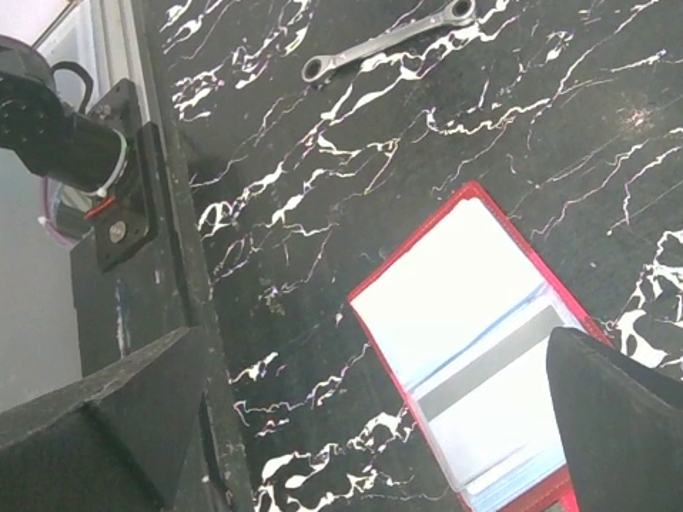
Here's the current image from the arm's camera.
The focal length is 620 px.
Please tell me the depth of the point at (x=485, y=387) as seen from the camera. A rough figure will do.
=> 12 inches
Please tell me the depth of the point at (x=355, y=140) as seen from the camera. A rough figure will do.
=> 16 inches
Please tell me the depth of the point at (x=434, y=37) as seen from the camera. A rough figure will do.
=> 16 inches
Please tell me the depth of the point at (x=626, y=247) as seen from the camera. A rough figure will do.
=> 11 inches
